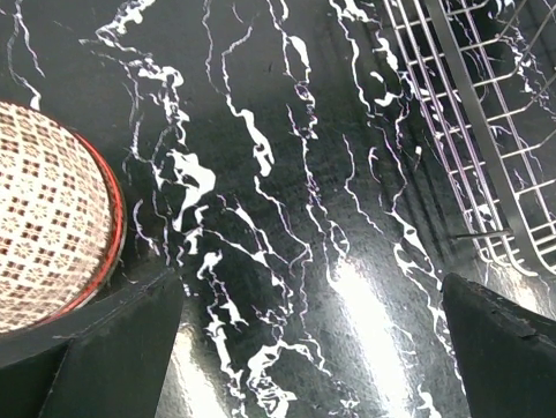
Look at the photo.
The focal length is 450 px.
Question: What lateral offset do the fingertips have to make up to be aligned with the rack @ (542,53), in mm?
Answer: For the rack @ (542,53): 195 mm to the right.

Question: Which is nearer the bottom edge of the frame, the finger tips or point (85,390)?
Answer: Point (85,390) is closer to the bottom edge than the finger tips.

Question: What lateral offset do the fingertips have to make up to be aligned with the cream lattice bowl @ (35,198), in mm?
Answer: For the cream lattice bowl @ (35,198): 124 mm to the left.

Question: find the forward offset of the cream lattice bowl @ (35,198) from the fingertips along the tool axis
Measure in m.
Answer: 0.054 m from the fingertips.

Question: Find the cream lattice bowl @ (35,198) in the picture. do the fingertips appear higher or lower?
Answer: In the picture, the fingertips appear lower than the cream lattice bowl @ (35,198).

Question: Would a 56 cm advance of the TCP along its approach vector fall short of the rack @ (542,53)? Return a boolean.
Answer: False

